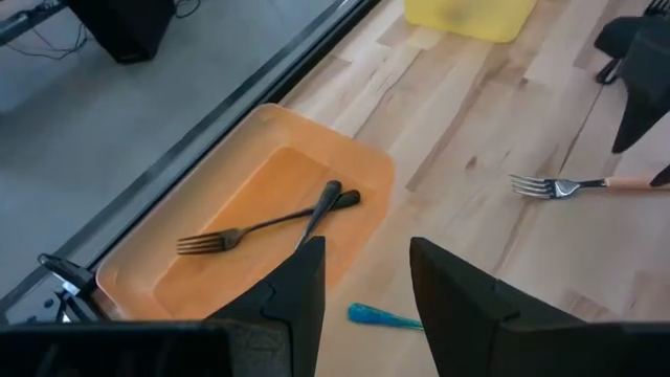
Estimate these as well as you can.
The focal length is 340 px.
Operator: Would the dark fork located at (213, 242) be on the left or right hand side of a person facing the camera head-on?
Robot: right
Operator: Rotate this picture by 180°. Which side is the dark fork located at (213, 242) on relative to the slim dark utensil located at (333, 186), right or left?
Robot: right
